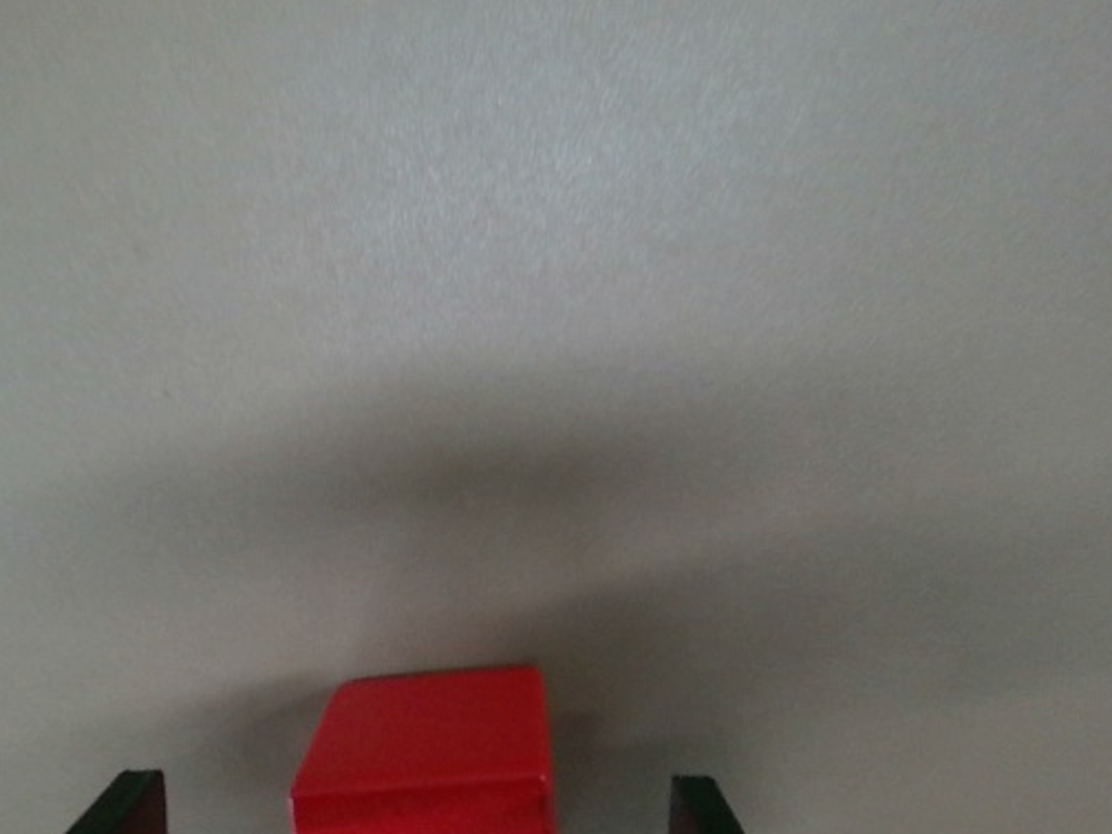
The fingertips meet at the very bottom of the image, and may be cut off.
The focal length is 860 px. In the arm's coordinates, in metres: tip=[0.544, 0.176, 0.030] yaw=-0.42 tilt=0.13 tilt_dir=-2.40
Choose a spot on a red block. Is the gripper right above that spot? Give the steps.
Red block: pixel (429, 826)
Where the gripper would land: (420, 794)
Offset right in the picture ≈ 0.003 m
Offset up in the picture ≈ 0.005 m, after correcting for the viewing angle (in raw pixels, the point is below the landing spot)
Picture right, in the arm's axes = (cos(yaw), sin(yaw)) = (cos(-0.42), sin(-0.42)) = (0.913, -0.408)
Picture up, in the arm's axes = (-sin(yaw), cos(yaw)) = (0.408, 0.913)
Move = offset right * picture right + offset up * picture up = 0.003 * (0.913, -0.408) + 0.005 * (0.408, 0.913) = (0.005, 0.003) m
Goal = tip + move = (0.544, 0.176) + (0.005, 0.003) = (0.549, 0.179) m
Length of the move = sqrt(0.005^2 + 0.003^2) = 0.006 m
Lined up (within 0.02 m)? 0.006 < 0.02, so yes
